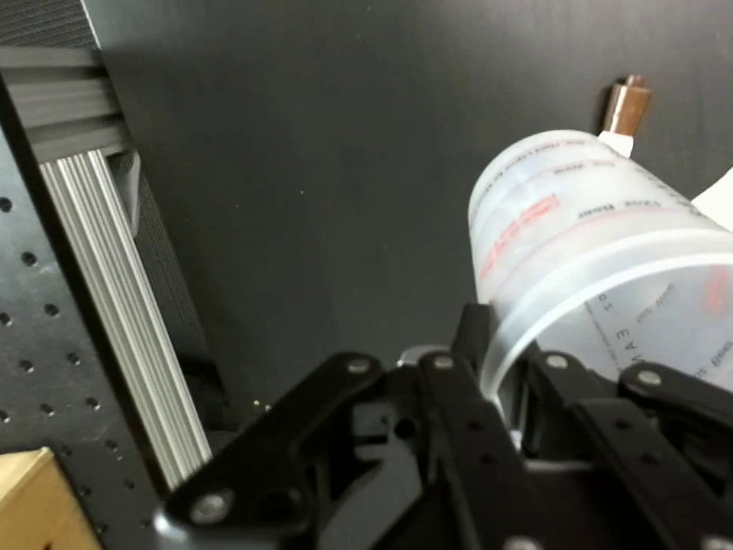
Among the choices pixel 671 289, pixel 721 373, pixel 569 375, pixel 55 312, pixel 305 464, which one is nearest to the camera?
pixel 305 464

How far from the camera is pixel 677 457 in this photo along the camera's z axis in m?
0.089

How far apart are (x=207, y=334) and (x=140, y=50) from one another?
169 mm

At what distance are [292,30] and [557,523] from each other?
269 millimetres

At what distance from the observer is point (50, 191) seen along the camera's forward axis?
256 millimetres

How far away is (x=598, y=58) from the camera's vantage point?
277 millimetres

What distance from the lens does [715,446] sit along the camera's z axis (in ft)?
0.346

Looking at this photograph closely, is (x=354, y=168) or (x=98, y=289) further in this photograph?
(x=354, y=168)

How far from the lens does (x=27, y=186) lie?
24.2 centimetres

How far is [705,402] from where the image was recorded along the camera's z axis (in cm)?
11.0

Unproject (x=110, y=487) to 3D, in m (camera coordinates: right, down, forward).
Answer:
(-0.135, 0.112, 0.299)

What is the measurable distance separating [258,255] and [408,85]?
5.15 inches

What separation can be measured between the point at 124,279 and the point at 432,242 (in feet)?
0.556

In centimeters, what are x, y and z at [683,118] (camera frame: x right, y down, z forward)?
(16.3, -8.0, 28.4)

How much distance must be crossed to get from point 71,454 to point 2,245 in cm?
11.3

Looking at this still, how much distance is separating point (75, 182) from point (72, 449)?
136 mm

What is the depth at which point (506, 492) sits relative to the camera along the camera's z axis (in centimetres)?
7.9

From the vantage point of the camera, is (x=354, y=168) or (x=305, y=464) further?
(x=354, y=168)

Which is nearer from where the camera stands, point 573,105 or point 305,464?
point 305,464

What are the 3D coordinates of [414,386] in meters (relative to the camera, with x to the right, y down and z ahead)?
(0.010, 0.024, 0.119)

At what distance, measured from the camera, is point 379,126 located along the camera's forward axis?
30.1cm

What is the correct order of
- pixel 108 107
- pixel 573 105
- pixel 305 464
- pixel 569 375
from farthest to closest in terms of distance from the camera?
pixel 108 107 → pixel 573 105 → pixel 569 375 → pixel 305 464

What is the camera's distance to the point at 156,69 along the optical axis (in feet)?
0.986
